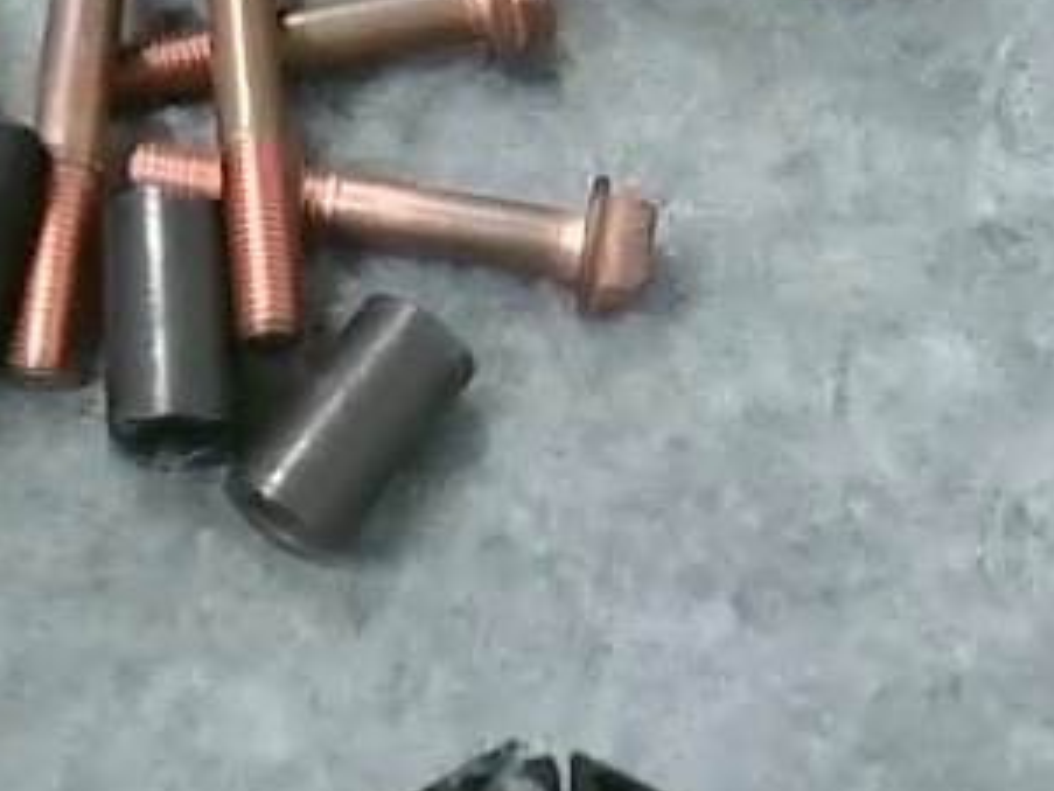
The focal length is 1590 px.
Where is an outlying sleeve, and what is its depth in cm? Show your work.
Position in the image: (351, 421)
Edges: (262, 529), (437, 319)
Apparent span = √((437 − 262)² + (529 − 319)²) = 273 px
Physical span ≈ 3.5 cm
Depth = focal length × physical span ÷ apparent span = 1590 × 3.5 ÷ 273 = 20.4 cm
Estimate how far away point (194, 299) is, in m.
0.204
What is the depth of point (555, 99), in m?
0.236
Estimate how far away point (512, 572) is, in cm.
21.4
